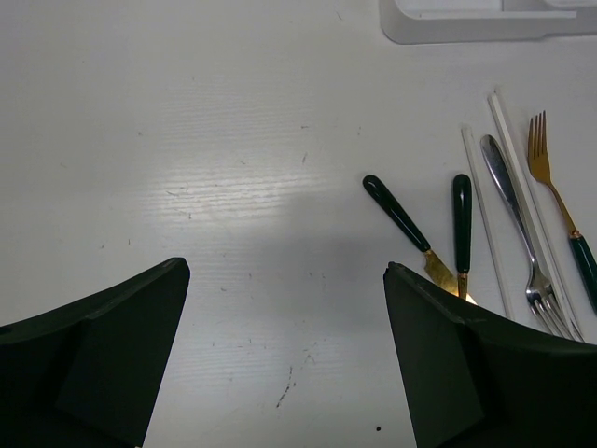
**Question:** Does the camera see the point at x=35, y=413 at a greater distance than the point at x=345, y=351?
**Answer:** no

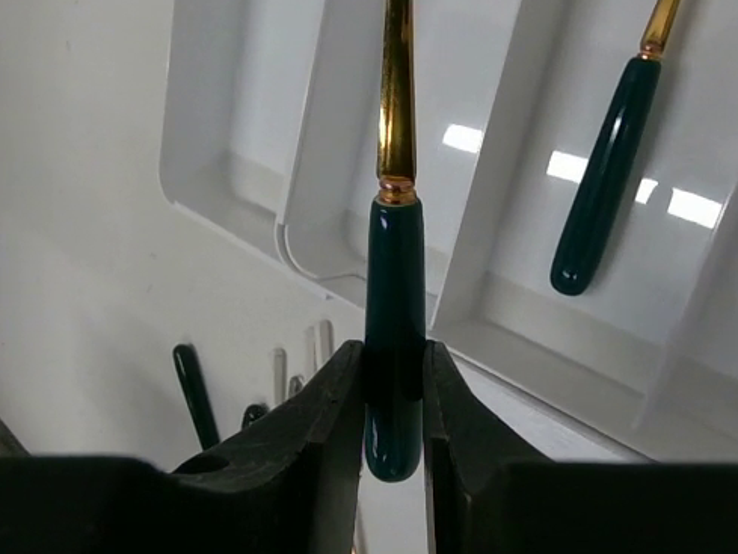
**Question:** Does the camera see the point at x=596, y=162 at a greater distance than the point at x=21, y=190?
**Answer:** no

